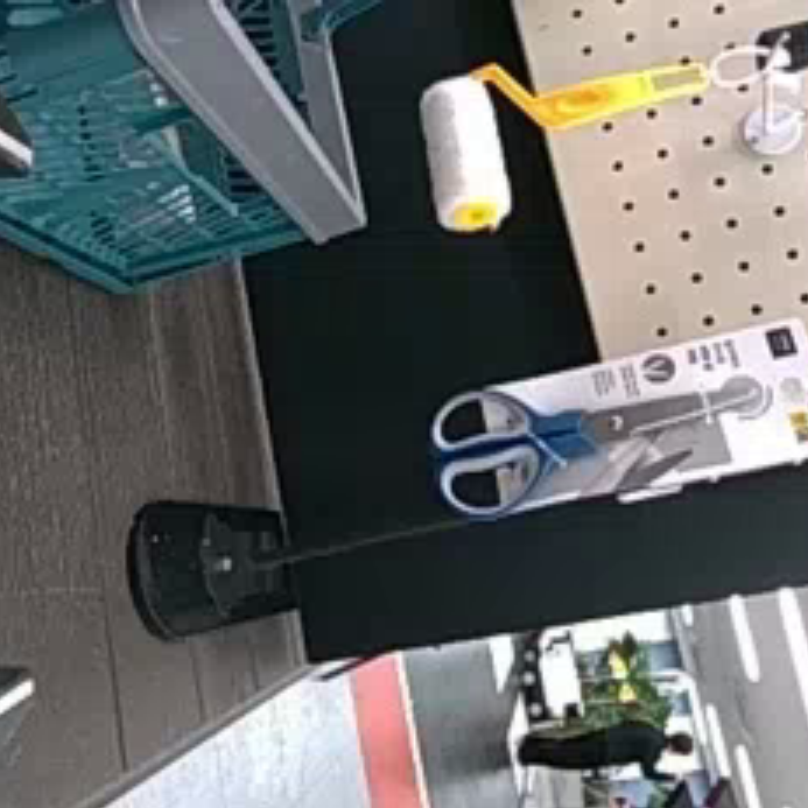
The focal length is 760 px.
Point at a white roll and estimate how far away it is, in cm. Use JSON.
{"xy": [459, 127], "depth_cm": 42.5}
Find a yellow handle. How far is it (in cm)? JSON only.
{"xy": [575, 106], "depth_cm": 42.1}
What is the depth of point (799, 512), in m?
0.518
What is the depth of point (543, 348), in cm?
56.4
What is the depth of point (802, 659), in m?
3.114
